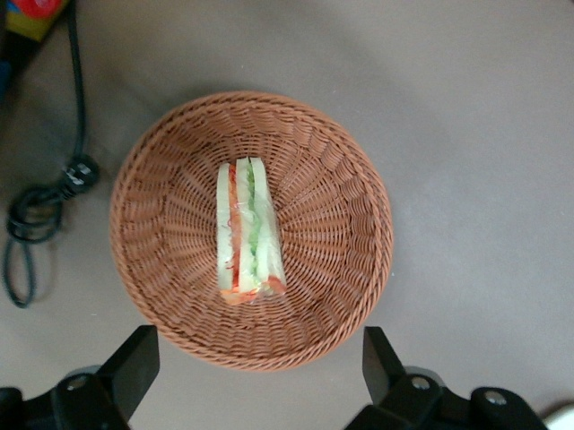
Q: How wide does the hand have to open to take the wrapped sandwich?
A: approx. 55 millimeters
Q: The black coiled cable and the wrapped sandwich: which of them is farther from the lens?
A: the black coiled cable
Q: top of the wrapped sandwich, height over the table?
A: approx. 136 millimeters
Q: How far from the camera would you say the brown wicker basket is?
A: approx. 378 millimeters
